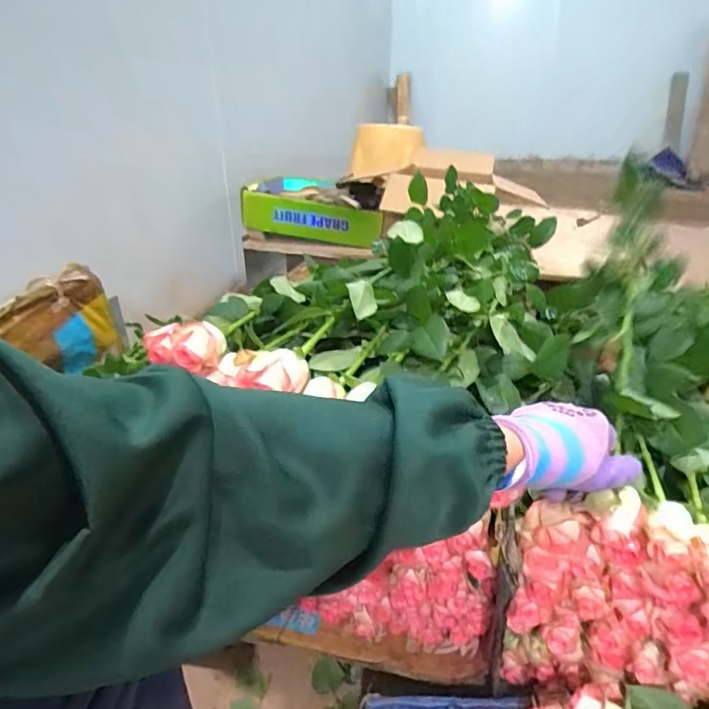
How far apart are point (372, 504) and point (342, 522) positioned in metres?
0.02

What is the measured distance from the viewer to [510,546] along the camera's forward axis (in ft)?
1.48

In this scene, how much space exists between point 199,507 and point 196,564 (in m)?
0.03

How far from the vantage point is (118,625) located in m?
0.27

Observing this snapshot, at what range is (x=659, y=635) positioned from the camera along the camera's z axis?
0.46m

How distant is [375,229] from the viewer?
136.6cm

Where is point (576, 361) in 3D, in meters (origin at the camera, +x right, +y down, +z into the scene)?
(0.256, 0.008, 0.582)

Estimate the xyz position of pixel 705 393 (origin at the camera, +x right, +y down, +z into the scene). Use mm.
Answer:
(418, 47, 601)

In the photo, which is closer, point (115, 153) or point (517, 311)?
point (517, 311)

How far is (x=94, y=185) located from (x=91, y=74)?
417 millimetres

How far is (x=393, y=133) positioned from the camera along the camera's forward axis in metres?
1.66

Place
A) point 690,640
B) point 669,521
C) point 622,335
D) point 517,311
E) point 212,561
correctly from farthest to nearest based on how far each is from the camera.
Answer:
point 517,311 > point 622,335 > point 690,640 > point 669,521 > point 212,561

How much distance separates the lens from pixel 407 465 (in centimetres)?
29.8

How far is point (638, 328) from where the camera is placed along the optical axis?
1.972 feet

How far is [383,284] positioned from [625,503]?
339 millimetres

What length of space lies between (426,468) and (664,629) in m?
0.34

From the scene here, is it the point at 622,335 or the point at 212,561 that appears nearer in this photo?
the point at 212,561

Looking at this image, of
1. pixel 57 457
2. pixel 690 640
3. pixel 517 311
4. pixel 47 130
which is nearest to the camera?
pixel 57 457

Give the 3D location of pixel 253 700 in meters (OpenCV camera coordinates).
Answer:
(-0.131, 0.446, 0.649)

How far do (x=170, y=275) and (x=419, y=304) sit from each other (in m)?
1.20

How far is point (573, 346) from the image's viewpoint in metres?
0.58

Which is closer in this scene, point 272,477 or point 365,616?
point 272,477

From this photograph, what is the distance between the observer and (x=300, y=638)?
62.7 cm
